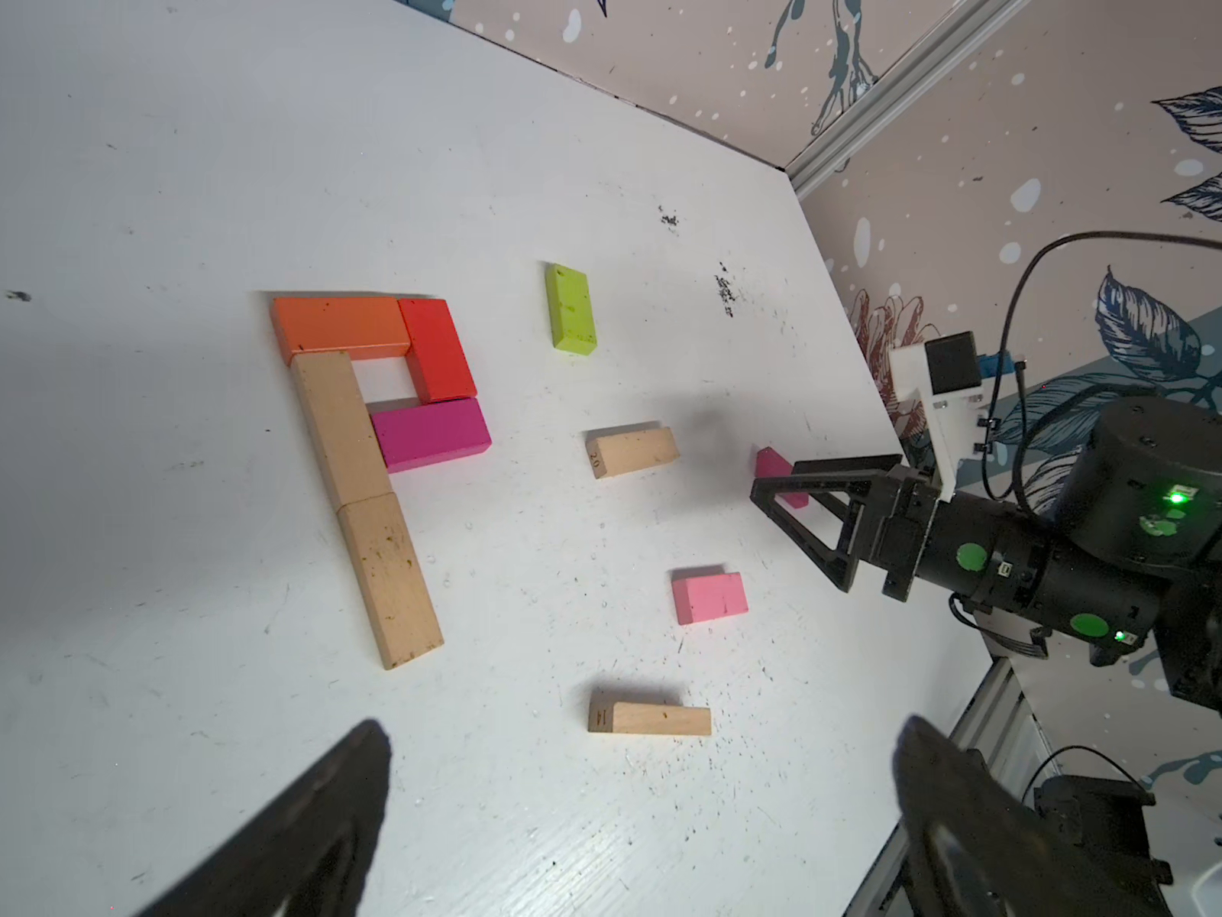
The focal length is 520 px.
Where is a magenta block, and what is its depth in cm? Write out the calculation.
Location: (441, 431)
Edge pixels: (379, 444), (483, 421)
Size in the image = √((483 - 379)² + (444 - 421)²) = 107 px
Physical size ≈ 5.7 cm
Depth = focal length × physical size / size in the image = 520 × 5.7 / 107 = 27.7 cm
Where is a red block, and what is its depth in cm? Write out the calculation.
Location: (436, 354)
Edge pixels: (415, 299), (449, 400)
Size in the image = √((449 - 415)² + (400 - 299)²) = 107 px
Physical size ≈ 6.0 cm
Depth = focal length × physical size / size in the image = 520 × 6.0 / 107 = 29.2 cm
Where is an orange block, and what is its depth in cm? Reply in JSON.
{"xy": [360, 326], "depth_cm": 27.7}
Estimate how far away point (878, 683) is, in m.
0.49
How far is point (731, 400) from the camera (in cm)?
49.7
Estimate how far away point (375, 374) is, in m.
0.29
